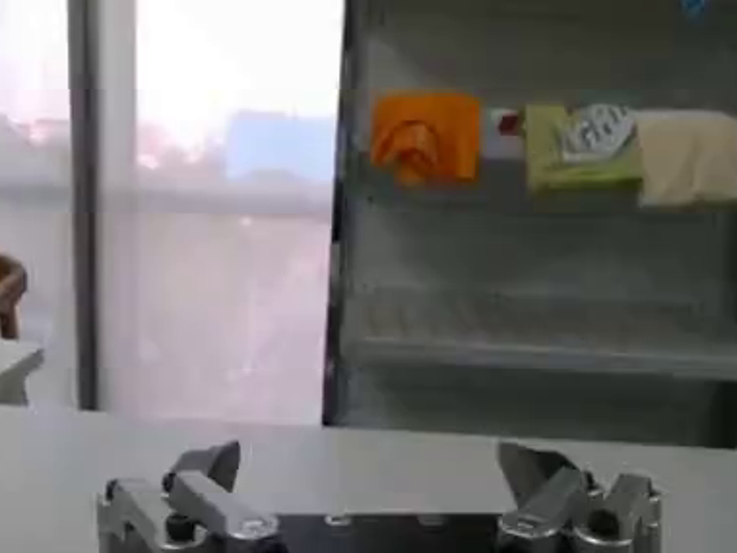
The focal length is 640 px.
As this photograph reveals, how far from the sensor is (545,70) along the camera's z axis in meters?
1.473

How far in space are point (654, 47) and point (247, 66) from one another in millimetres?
960

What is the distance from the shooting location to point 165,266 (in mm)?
1722

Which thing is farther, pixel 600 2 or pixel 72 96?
pixel 72 96

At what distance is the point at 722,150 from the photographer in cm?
111.3

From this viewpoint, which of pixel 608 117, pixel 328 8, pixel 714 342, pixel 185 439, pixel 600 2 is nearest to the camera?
pixel 185 439

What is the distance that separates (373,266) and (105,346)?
828 millimetres

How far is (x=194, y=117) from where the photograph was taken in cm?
166.2

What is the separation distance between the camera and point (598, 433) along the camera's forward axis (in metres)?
1.542

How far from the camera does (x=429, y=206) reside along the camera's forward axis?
1.479 m

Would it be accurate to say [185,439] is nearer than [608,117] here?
Yes

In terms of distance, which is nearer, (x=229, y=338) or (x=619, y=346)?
(x=619, y=346)

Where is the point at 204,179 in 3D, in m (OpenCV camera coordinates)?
(-0.437, -0.256, 1.682)

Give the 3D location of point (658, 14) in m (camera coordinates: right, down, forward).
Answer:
(0.635, -0.575, 1.458)

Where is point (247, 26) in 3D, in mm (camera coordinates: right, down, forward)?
(-310, -631, 1622)

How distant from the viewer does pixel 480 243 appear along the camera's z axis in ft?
4.913

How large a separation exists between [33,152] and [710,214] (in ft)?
5.606

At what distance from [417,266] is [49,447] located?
3.506 feet

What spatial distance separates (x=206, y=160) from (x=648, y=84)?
1080mm

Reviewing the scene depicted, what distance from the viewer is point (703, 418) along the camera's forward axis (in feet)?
5.056

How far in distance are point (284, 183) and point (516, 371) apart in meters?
0.752

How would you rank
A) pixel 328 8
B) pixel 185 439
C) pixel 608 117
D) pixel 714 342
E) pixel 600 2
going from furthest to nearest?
1. pixel 328 8
2. pixel 600 2
3. pixel 714 342
4. pixel 608 117
5. pixel 185 439

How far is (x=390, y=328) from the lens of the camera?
1206mm
